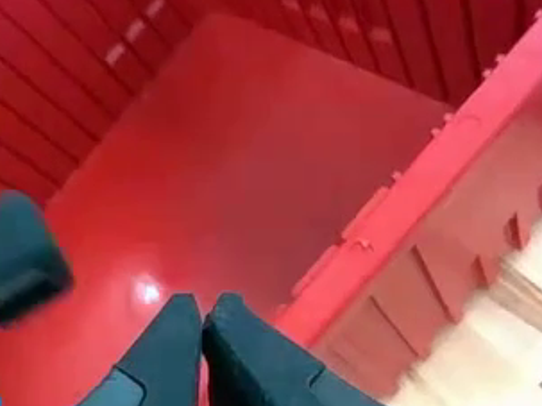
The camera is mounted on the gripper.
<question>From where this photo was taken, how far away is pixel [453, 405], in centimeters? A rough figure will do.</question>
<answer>39</answer>
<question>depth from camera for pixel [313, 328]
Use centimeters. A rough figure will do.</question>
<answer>19</answer>
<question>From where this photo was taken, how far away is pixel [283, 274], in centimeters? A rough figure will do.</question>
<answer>41</answer>
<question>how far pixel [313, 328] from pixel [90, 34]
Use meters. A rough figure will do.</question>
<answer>0.36</answer>
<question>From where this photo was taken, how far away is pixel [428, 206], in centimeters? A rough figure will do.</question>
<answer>20</answer>
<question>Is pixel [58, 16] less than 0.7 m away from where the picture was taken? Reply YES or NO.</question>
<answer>YES.</answer>
